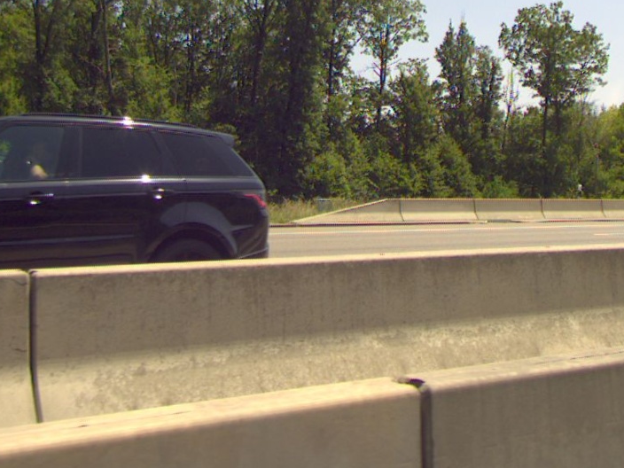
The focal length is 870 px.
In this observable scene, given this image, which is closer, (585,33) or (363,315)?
(363,315)

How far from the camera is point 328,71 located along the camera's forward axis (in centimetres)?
7219

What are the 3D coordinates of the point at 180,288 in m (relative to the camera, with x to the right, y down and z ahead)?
(-0.71, 0.28, 4.67)

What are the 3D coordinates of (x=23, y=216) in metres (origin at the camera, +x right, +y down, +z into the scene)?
(-2.42, -0.14, 7.16)

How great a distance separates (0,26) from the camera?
4600 centimetres

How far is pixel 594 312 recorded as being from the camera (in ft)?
21.7

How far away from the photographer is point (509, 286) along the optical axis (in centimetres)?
616

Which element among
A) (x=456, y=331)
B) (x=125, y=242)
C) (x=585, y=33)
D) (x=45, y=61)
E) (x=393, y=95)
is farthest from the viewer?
(x=585, y=33)

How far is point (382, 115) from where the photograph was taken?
76553mm

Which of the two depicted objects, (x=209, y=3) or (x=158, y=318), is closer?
(x=158, y=318)

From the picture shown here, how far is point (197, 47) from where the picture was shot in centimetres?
6907

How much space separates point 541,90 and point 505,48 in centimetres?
544

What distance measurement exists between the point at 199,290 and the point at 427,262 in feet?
5.43

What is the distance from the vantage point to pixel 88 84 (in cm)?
6273

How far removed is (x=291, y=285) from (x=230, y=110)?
189 feet

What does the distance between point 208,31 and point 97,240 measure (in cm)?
6982

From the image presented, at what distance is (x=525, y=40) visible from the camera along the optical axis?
262 ft

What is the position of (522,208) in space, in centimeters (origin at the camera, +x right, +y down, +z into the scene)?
(803, -99, 3428)

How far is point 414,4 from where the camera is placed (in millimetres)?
72959

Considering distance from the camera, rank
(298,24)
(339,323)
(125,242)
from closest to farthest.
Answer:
(339,323) → (125,242) → (298,24)

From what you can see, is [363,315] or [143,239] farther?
[143,239]

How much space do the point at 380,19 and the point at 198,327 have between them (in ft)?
243

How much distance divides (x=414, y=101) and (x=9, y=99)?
3033 cm
